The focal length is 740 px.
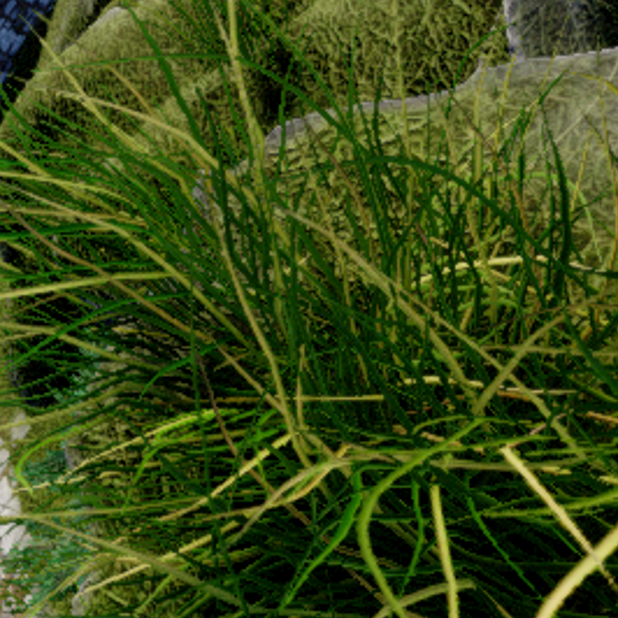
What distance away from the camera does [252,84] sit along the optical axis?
401cm

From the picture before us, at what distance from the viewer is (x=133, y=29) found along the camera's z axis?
15.3 feet

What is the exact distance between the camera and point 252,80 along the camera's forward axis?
4021 millimetres

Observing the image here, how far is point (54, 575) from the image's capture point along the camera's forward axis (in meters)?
2.96

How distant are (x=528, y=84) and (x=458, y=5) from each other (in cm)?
211

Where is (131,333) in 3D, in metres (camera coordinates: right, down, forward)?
(-0.36, 0.04, 1.46)

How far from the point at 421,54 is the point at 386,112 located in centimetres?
194

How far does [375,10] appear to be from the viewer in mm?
3782

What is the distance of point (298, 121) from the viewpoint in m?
1.98

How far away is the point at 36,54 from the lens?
7.86 m

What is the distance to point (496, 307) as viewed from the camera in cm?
115

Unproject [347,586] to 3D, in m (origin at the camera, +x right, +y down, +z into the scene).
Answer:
(0.05, 0.43, 1.20)

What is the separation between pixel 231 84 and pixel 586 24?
81.6 inches

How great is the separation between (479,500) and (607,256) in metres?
0.62

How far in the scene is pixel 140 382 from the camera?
1.43m

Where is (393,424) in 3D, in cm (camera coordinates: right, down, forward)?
(14, 19, 131)
